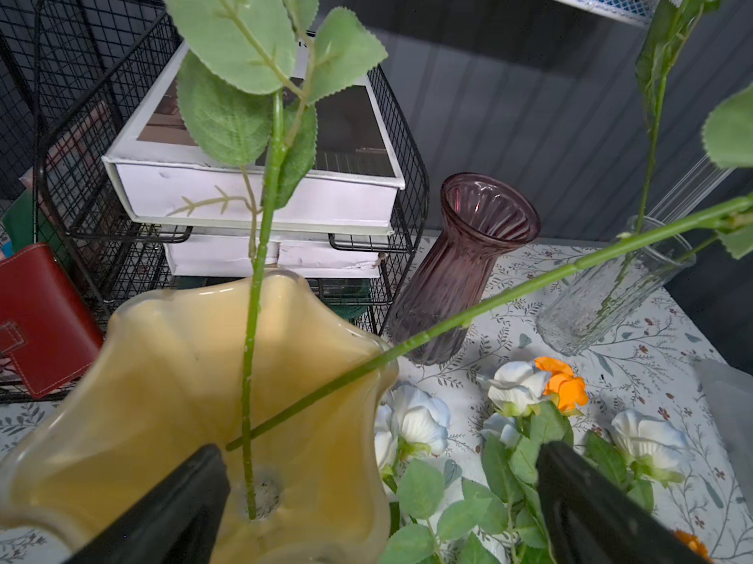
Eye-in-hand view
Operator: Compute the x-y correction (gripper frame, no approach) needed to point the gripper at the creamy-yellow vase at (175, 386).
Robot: 0.112 meters to the left / 0.044 meters down
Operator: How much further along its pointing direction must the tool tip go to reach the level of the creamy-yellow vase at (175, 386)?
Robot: About 0.071 meters
